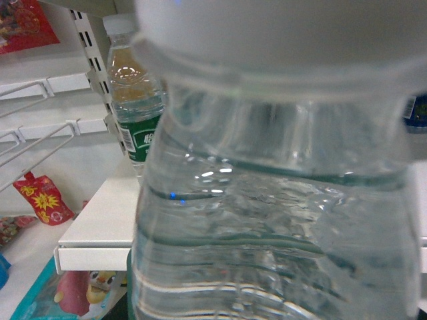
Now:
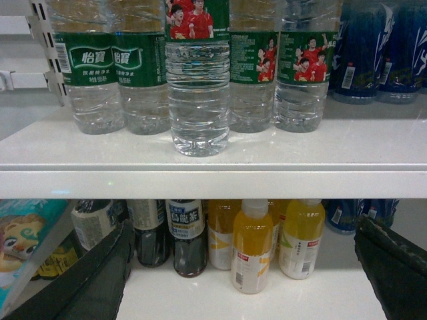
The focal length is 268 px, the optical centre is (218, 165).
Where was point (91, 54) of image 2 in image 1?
[151, 135]
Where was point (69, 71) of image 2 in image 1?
[134, 150]
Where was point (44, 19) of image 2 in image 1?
[99, 70]
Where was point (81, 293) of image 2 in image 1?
on the gripper
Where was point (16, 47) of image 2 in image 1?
[79, 97]
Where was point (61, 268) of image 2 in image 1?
hidden
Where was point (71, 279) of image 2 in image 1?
on the gripper
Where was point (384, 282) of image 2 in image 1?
on the gripper
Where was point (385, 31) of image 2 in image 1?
out of view
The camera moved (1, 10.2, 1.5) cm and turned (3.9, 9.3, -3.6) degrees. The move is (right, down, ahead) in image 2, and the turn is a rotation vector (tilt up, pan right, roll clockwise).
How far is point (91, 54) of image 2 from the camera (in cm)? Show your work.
Same point in image 1: (151, 135)
Lens distortion: small
With the camera's turn undone = (151, 135) rotated by (-3.9, -9.3, 3.6) degrees = (105, 146)
Disparity in y = 146 - 54 = 92 px
Pixels from centre = 146 - 165 = -19 px
Depth = (focal length * move down - pixels from centre * move ahead) / disparity = (268 * 10.2 - (-19) * 1.5) / 92 = (2733.6 - (-28.5)) / 92 = 2762.1 / 92 = 30.0 cm
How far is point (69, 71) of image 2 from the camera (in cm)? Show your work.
Same point in image 1: (134, 150)
Lens distortion: small
With the camera's turn undone = (134, 150) rotated by (-3.9, -9.3, 3.6) degrees = (84, 161)
Disparity in y = 161 - 71 = 90 px
Pixels from centre = 161 - 165 = -4 px
Depth = (focal length * move down - pixels from centre * move ahead) / disparity = (268 * 10.2 - (-4) * 1.5) / 90 = (2733.6 - (-6)) / 90 = 2739.6 / 90 = 30.4 cm
